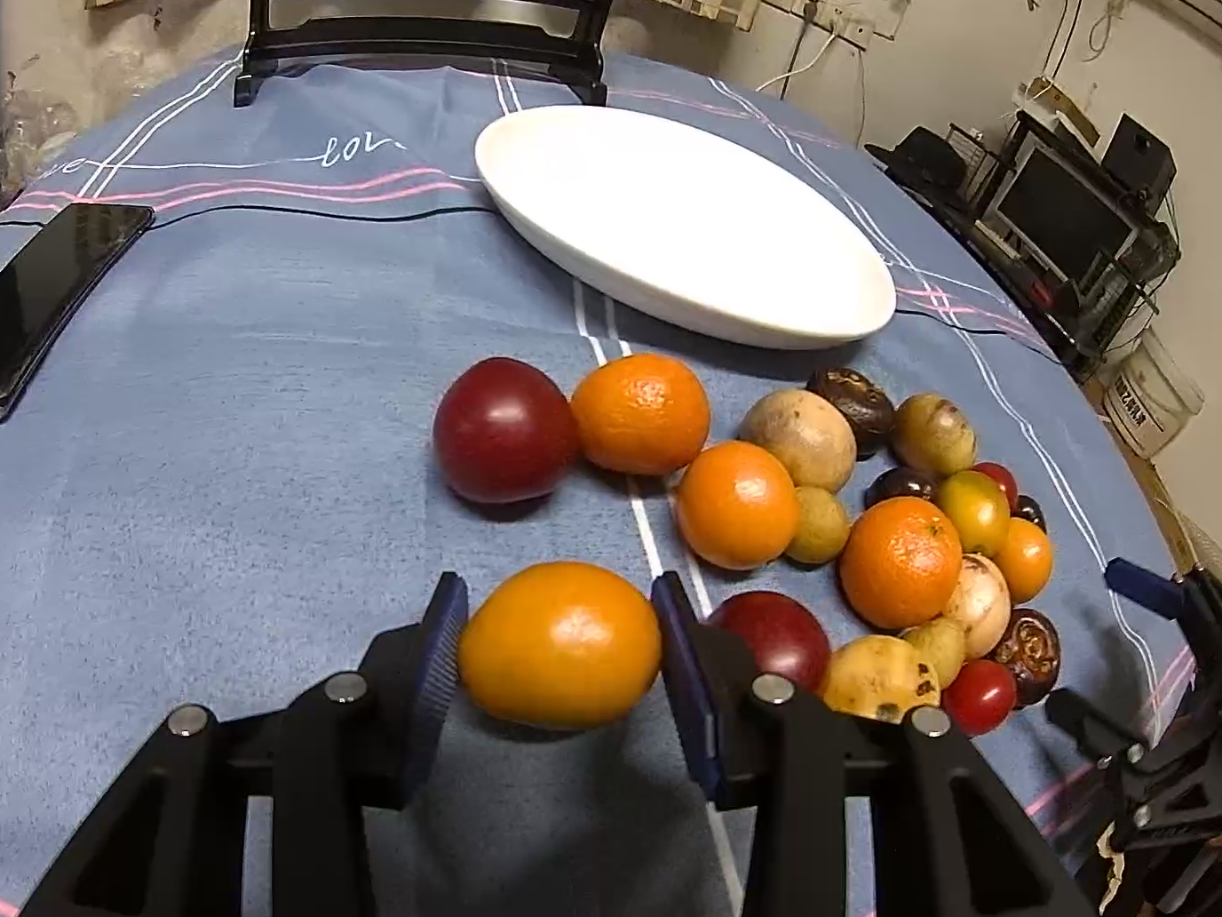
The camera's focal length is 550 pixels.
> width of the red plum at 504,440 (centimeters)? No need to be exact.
4 cm.
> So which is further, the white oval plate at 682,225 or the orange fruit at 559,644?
The white oval plate.
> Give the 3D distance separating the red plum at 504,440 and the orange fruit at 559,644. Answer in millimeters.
61 mm.
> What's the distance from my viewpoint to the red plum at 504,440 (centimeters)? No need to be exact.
14 cm.
